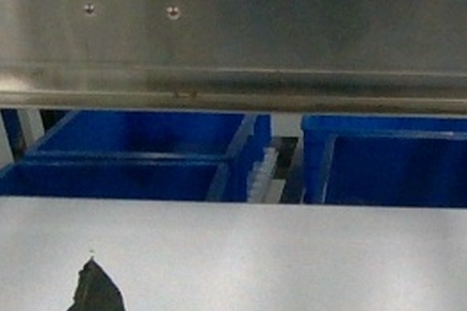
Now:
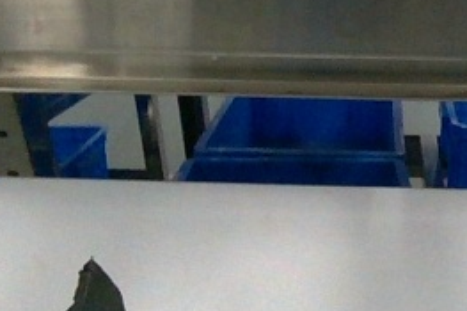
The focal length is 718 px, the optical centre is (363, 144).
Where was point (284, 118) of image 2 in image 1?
[165, 118]
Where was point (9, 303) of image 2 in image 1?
out of view
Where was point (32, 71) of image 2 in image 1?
out of view
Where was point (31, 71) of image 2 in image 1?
out of view
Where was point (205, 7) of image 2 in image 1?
out of view
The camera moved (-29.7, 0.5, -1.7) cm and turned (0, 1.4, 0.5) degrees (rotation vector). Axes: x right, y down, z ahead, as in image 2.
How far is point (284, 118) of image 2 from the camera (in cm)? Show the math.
In image 1: (165, 118)
Lens distortion: small
Corrected for the turn = (165, 118) rotated by (0, -1.4, -0.5) degrees = (146, 120)
Parallax in x = 146 - 284 = -138 px
Pixels from centre = 146 - 363 = -217 px
Depth = (focal length · move right - pixels from centre · move ahead) / parallax = (718 · (-29.7) - (-217) · (-1.7)) / (-138) = (-21324.6 - 368.9) / (-138) = -21693.5 / (-138) = 157.2 cm
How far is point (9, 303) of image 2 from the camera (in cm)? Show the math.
In image 1: out of view, so can't triangulate
Depth ≈ 46.9 cm
